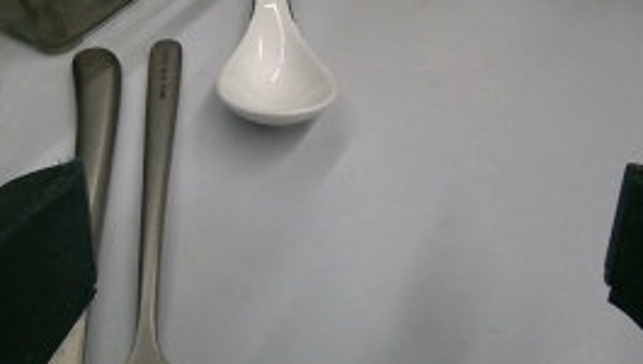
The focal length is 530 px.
The spoon seen at (275, 59) lies at a distance from point (239, 69) of about 18 mm.
The fork seen at (156, 219) lies at a distance from point (74, 8) of about 103 mm.
Point (306, 103) lies at a distance from point (258, 124) of about 20 mm.
Point (158, 146) lies at a distance from point (423, 350) of about 109 mm.
Of the two, point (74, 8) and the fork seen at (156, 219), the farther is point (74, 8).
